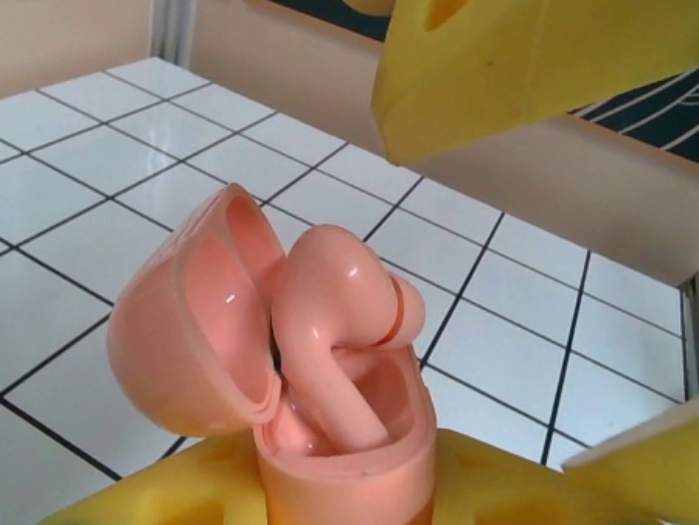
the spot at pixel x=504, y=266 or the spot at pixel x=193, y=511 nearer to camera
the spot at pixel x=193, y=511
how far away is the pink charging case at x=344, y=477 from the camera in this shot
~65 millimeters
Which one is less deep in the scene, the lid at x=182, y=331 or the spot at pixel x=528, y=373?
the lid at x=182, y=331
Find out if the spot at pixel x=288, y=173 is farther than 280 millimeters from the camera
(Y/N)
Y
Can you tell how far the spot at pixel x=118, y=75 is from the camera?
~727 millimeters
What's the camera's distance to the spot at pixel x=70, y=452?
~333 millimeters
